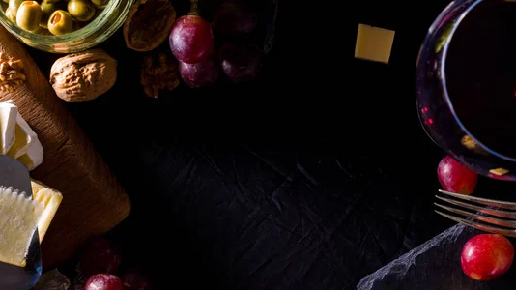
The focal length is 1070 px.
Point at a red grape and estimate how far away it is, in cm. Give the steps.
Location: (487, 256)
Endpoints: (462, 266), (513, 246)
Size in pixels = sqrt((513 - 462)**2 + (266 - 246)**2) = 55 px
Real size ~ 3.0 cm
Distance from the camera = focal length * real size / size in pixels = 1070 * 3.0 / 55 = 58.4 cm
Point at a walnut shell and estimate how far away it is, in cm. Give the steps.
Location: (83, 75)
Endpoints: (51, 84), (116, 66)
Size in pixels = sqrt((116 - 51)**2 + (84 - 66)**2) = 67 px
Real size ~ 3.6 cm
Distance from the camera = focal length * real size / size in pixels = 1070 * 3.6 / 67 = 57.5 cm
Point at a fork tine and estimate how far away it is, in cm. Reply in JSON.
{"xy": [483, 210], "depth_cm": 58.9}
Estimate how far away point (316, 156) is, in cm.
62.2
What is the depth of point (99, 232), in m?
0.62
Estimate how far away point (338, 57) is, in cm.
60.8
